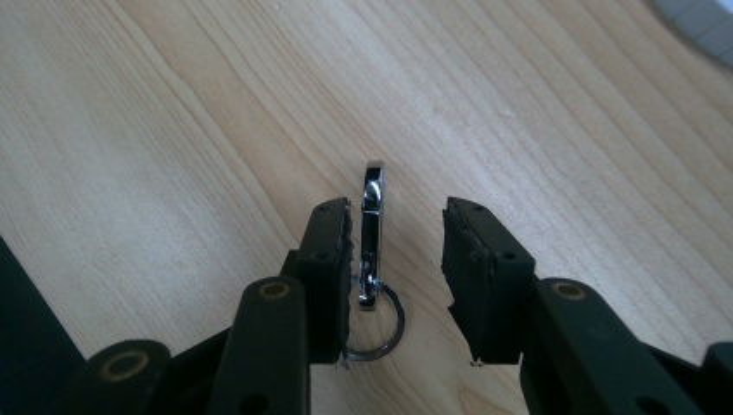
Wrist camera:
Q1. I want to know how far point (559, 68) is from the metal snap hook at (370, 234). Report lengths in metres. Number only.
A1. 0.095

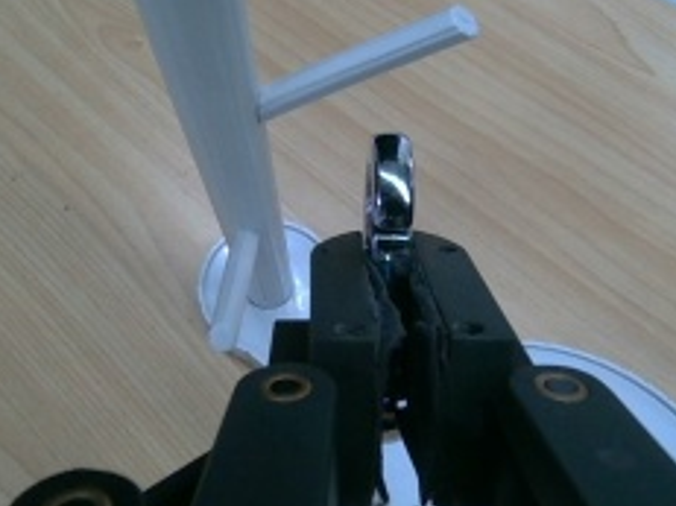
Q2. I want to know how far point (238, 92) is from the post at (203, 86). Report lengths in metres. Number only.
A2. 0.008

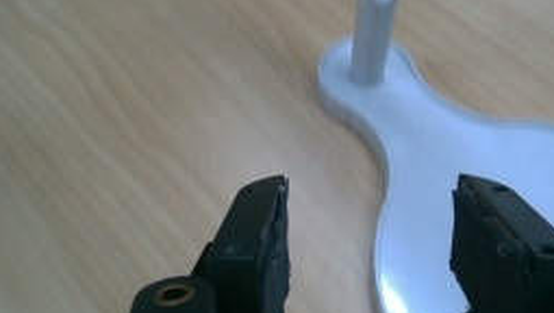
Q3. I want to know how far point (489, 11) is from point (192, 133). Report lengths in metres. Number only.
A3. 0.218

